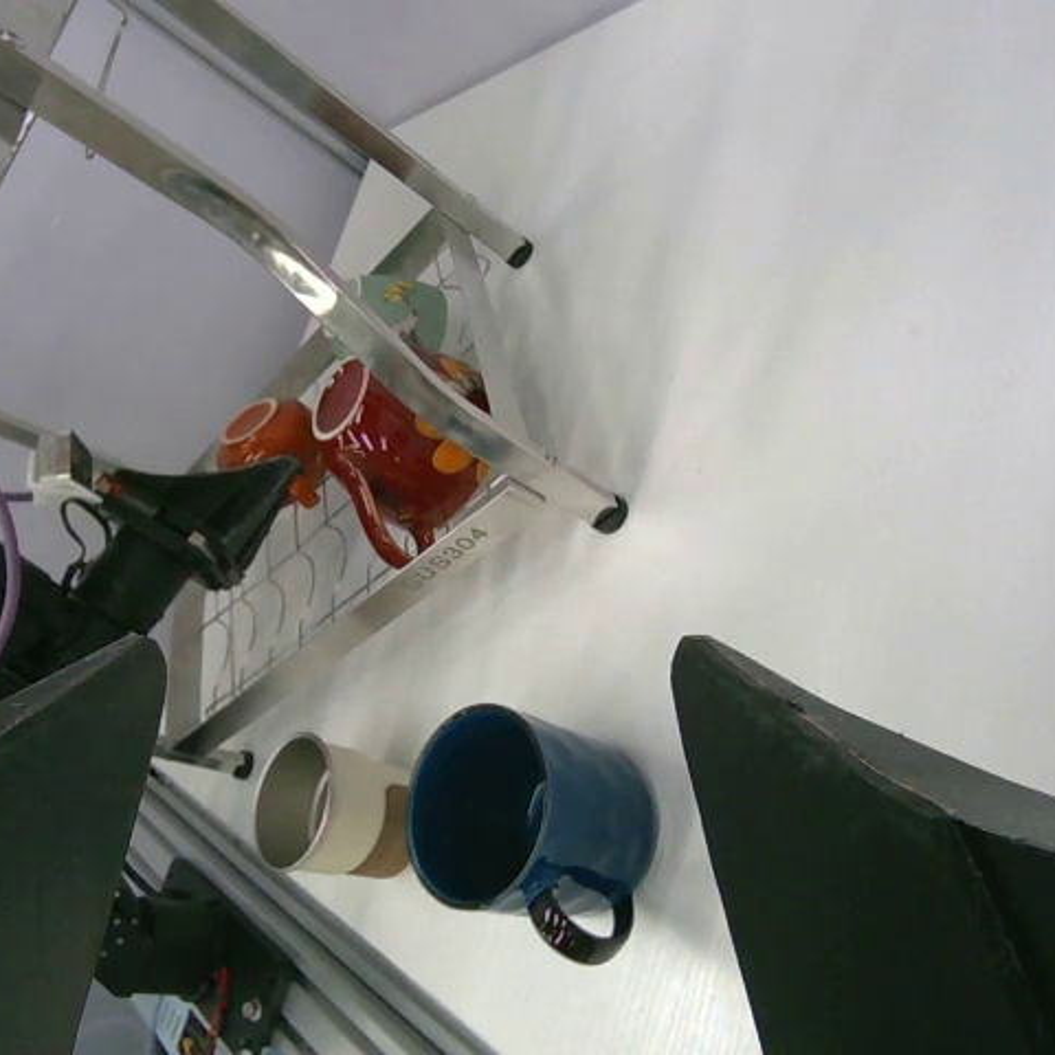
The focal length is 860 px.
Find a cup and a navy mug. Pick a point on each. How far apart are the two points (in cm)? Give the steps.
Cup: at (332, 803), depth ≈ 46.2 cm
Navy mug: at (522, 823), depth ≈ 44.7 cm
Difference across the image ≈ 10.0 cm
Depth difference = 46.2 - 44.7 = 1.5 cm
Distance = √(difference across the image² + depth difference²) = √(10.0² + 1.5²) = 10.1 cm
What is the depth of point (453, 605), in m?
0.574
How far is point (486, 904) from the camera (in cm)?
35.3
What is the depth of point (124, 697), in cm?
13.0
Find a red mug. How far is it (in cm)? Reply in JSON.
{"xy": [405, 473], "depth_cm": 50.0}
